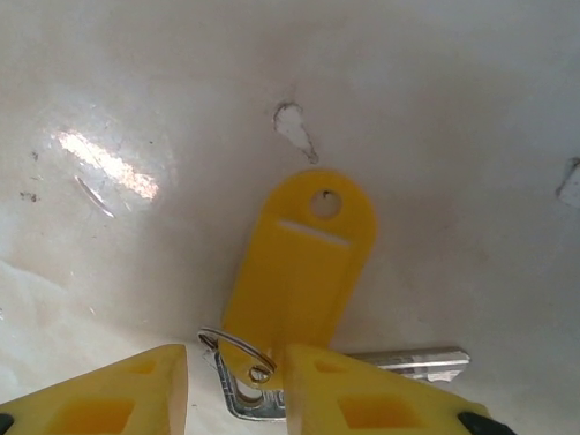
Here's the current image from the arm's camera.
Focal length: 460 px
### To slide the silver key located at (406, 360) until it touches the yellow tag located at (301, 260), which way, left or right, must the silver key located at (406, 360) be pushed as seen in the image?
left

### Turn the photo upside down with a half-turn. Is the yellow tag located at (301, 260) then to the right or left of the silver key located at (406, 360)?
right

